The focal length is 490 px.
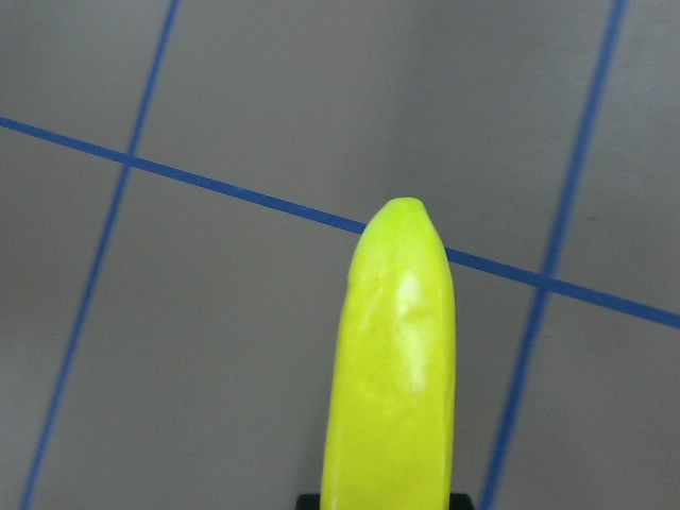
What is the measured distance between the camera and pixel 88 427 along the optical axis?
49.4cm

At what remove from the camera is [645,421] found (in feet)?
1.15

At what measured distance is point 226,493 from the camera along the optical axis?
1.489ft

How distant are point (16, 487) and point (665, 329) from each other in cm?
61.8

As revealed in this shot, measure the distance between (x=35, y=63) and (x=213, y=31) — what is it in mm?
238

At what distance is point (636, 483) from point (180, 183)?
1.541 ft

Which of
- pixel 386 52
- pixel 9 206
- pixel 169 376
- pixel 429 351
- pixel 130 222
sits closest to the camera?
pixel 429 351

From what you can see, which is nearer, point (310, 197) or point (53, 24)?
point (310, 197)

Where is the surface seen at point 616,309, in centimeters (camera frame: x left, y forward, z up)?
(-20.5, 36.4, -4.2)

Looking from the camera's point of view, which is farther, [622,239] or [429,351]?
[622,239]

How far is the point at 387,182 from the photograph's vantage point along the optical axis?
0.43 metres

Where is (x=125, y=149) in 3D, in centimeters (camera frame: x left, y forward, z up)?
(23.0, 52.5, 11.2)

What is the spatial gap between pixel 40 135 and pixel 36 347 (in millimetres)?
233

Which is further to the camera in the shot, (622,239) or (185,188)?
(185,188)

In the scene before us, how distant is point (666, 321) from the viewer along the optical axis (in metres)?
0.35

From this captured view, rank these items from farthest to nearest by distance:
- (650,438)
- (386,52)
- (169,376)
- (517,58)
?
(169,376) → (386,52) → (517,58) → (650,438)

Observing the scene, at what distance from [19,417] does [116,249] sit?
0.675 feet

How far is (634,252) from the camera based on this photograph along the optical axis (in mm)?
363

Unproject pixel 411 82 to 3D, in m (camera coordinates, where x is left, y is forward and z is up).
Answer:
(-0.063, 0.429, 0.150)

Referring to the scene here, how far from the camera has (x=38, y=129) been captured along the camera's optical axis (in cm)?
56.5

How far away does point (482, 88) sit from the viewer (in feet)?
1.34

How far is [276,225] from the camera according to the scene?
46.3 centimetres

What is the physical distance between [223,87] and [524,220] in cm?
31.8
